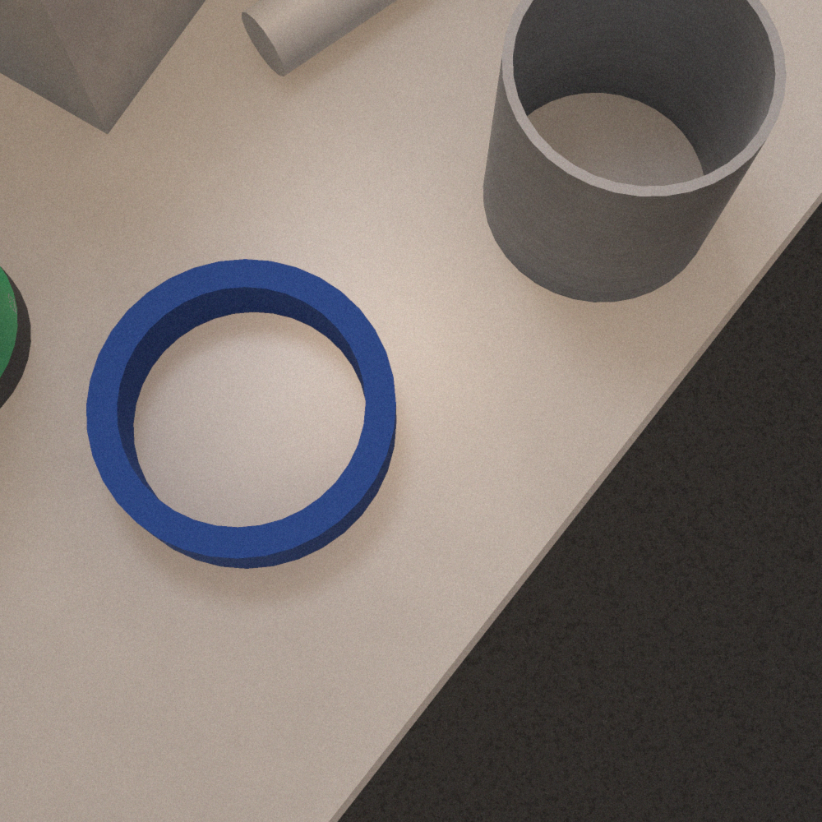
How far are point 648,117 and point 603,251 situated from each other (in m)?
0.08

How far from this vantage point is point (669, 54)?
392 mm

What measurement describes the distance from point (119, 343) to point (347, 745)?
5.59 inches

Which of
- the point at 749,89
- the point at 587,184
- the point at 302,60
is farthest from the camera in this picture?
the point at 302,60

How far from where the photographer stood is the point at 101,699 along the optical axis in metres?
0.38

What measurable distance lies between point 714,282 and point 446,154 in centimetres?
10.1

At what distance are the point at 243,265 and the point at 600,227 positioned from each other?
113 millimetres

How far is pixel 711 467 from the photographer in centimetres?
110.3

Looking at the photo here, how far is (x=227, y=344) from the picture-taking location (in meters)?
0.41

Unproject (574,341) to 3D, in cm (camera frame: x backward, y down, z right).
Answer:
(-40.7, -2.3, 5.4)

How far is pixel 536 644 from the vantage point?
1063 millimetres

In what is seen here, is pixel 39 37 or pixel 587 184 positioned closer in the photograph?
pixel 587 184

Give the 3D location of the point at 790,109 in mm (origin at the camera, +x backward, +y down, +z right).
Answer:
(-429, -105, 132)

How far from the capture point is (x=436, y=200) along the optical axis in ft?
1.38

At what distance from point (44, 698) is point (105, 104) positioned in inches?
7.66

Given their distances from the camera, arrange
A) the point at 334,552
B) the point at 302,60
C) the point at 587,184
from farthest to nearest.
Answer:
the point at 302,60
the point at 334,552
the point at 587,184

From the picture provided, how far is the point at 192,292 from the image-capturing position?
385mm

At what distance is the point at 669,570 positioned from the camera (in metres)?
1.08

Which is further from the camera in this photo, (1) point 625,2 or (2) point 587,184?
(1) point 625,2

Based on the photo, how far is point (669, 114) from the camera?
421 millimetres

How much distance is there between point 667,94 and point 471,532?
6.32 inches

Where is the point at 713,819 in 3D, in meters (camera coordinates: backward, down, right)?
(-1.027, 0.341, 0.252)
